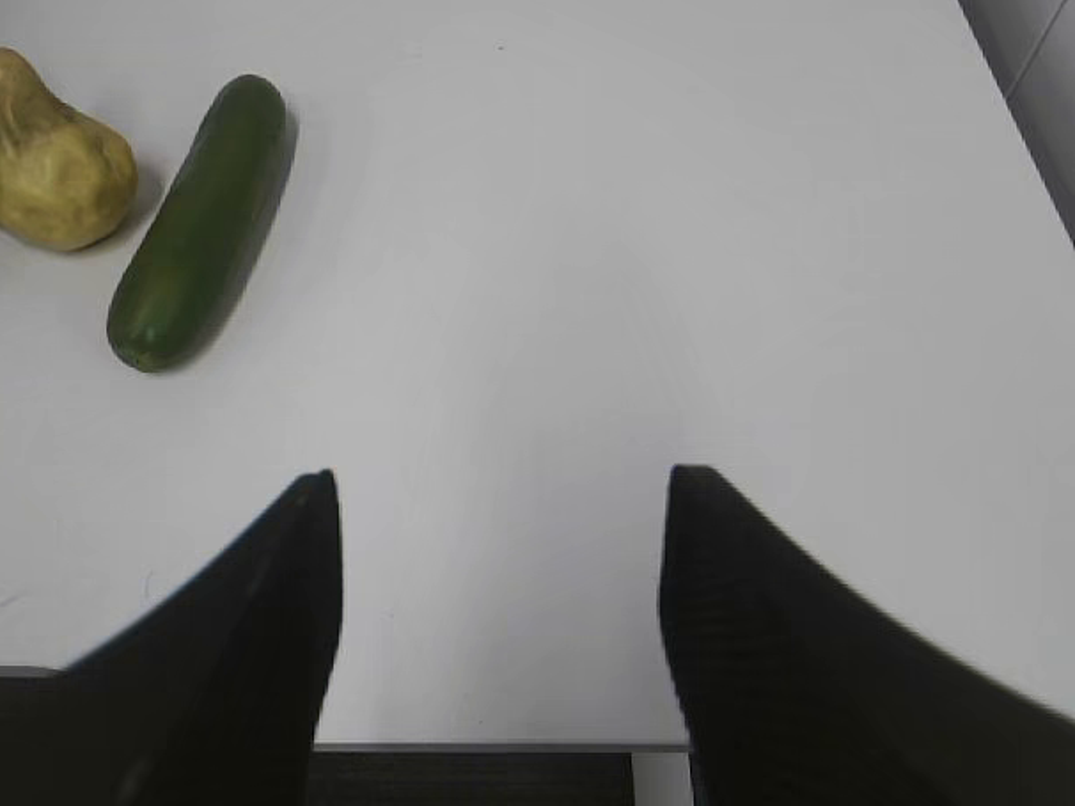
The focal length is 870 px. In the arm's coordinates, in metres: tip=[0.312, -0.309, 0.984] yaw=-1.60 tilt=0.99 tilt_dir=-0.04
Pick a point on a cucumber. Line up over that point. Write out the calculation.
Cucumber: pixel (185, 274)
Spot straight below the gripper: (475, 758)
Error right in the picture ≈ -0.128 m
Error up in the picture ≈ 0.187 m
Picture right, in the arm's axes = (cos(yaw), sin(yaw)) = (cos(-1.60), sin(-1.60)) = (-0.029, -1.000)
Picture up, in the arm's axes = (-sin(yaw), cos(yaw)) = (1.000, -0.029)
Move = error right * picture right + error up * picture up = -0.128 * (-0.029, -1.000) + 0.187 * (1.000, -0.029) = (0.191, 0.123) m
Goal = tip + move = (0.312, -0.309) + (0.191, 0.123) = (0.503, -0.186) m
Length of the move = sqrt(0.191^2 + 0.123^2) = 0.227 m
Lined up before the move (within 0.02 m)? 0.227 >= 0.02, so no
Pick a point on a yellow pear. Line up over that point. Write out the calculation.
Yellow pear: pixel (52, 171)
Spot straight below the gripper: (475, 758)
Error right in the picture ≈ -0.190 m
Error up in the picture ≈ 0.234 m
Picture right, in the arm's axes = (cos(yaw), sin(yaw)) = (cos(-1.60), sin(-1.60)) = (-0.029, -1.000)
Picture up, in the arm's axes = (-sin(yaw), cos(yaw)) = (1.000, -0.029)
Move = error right * picture right + error up * picture up = -0.190 * (-0.029, -1.000) + 0.234 * (1.000, -0.029) = (0.240, 0.183) m
Goal = tip + move = (0.312, -0.309) + (0.240, 0.183) = (0.552, -0.126) m
Length of the move = sqrt(0.240^2 + 0.183^2) = 0.302 m
Lined up before the move (within 0.02 m)? 0.302 >= 0.02, so no
